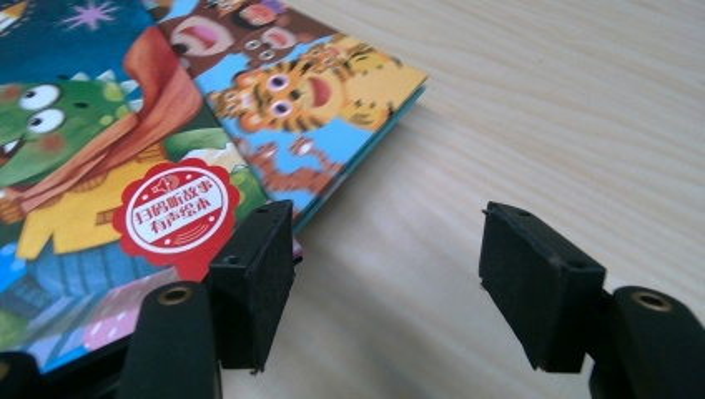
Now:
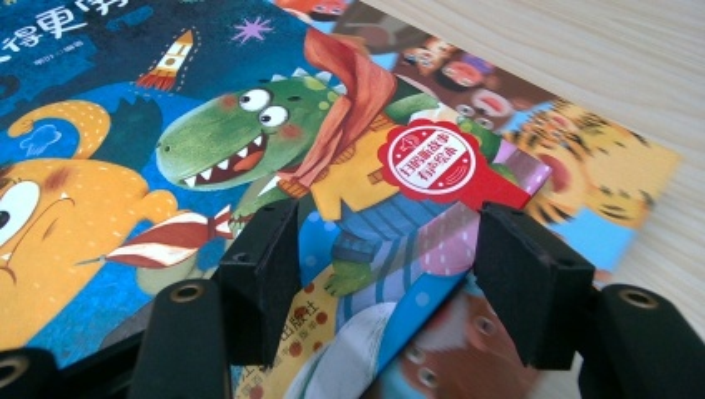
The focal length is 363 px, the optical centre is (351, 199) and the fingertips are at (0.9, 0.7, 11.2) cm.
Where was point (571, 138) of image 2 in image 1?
[339, 64]
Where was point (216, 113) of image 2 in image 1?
out of view
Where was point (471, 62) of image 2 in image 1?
[268, 4]
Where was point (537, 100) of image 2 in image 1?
[321, 34]
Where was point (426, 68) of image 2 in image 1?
[224, 11]
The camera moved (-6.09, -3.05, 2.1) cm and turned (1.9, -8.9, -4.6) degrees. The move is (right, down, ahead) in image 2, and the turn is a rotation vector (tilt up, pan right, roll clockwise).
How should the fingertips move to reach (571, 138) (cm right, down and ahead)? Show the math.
In image 1: (339, 64)
Lens distortion: small
Corrected for the turn = (339, 64) rotated by (-1.9, 8.9, 4.6) degrees = (406, 78)
Disparity in x = 406 - 571 = -165 px
Pixels from centre = 406 - 351 = 55 px
Depth = (focal length * move right - pixels from centre * move ahead) / disparity = (363 * (-6.09) - 55 * 2.1) / (-165) = (-2210.67 - 115.5) / (-165) = -2326.17 / (-165) = 14.1 cm
Right of the camera = (x - centre x) * depth / focal length = (571 - 351) * 14.1 / 363 = 8.5 cm
Down from the camera = (y - centre y) * depth / focal length = (138 - 199) * 14.1 / 363 = -2.4 cm
From the fingertips = (right, down, depth) - fingertips = (8.5, -2.4, 14.1) - (0.9, 0.7, 11.2) = (7.6, -3.1, 2.9) cm
Between the fingers? no
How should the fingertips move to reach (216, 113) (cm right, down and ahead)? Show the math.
In image 1: out of view, so can't triangulate
Depth by eye ~ 13.8 cm
Right of the camera = (x - centre x) * depth / focal length = (216 - 351) * 13.8 / 363 = -5.1 cm
Down from the camera = (y - centre y) * depth / focal length = (113 - 199) * 13.8 / 363 = -3.3 cm
From the fingertips = (right, down, depth) - fingertips = (-5.1, -3.3, 13.8) - (0.9, 0.7, 11.2) = (-6.0, -4.0, 2.6) cm
Between the fingers? no
